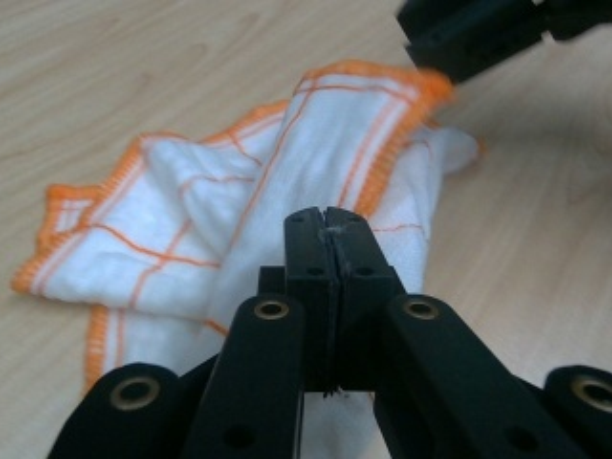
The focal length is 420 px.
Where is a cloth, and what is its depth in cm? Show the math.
Location: (157, 240)
Edges: (38, 294), (476, 142)
Size in the image = √((476 − 38)² + (294 − 142)²) = 464 px
Real size ≈ 20.2 cm
Distance = focal length × real size / size in the image = 420 × 20.2 / 464 = 18.3 cm
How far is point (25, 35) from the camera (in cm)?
26.1
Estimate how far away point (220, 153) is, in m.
0.196
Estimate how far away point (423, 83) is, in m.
0.132
